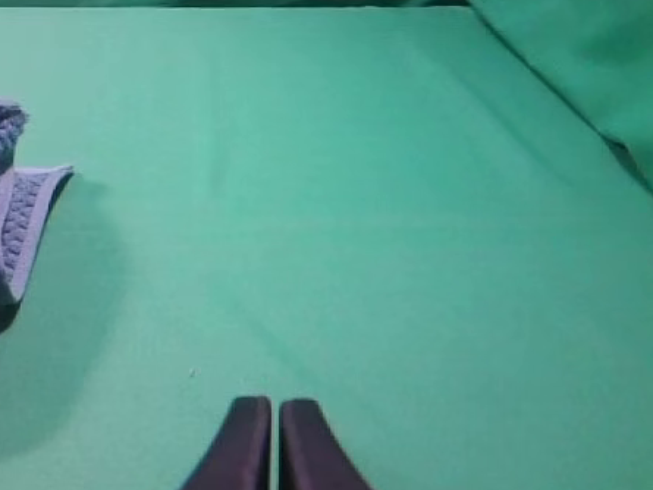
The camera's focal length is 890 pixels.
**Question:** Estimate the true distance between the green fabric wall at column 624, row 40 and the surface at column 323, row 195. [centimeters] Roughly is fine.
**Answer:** 20

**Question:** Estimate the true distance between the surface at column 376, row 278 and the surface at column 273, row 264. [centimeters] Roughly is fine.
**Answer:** 5

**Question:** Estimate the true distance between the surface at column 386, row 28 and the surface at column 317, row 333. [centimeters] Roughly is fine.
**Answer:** 37

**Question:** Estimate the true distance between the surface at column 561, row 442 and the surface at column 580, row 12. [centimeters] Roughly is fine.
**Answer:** 34

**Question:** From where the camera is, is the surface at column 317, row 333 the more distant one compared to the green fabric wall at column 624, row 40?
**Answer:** no

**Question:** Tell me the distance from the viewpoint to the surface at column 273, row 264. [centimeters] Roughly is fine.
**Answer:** 42

